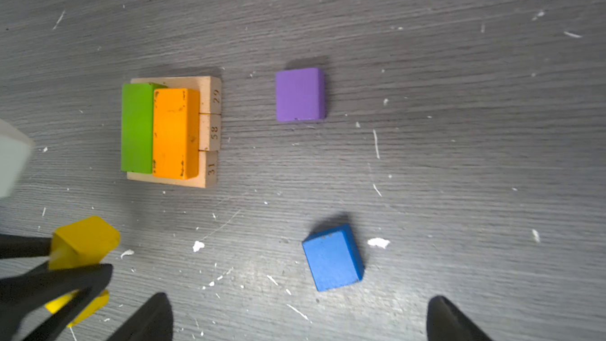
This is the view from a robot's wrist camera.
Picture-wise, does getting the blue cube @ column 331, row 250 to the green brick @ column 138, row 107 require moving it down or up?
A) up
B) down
A)
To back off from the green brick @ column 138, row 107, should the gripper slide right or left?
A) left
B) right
B)
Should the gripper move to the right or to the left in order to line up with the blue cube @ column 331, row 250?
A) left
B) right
B)
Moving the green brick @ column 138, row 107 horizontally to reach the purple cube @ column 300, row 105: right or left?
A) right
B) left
A)
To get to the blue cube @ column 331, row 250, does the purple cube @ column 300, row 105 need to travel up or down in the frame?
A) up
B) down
B)
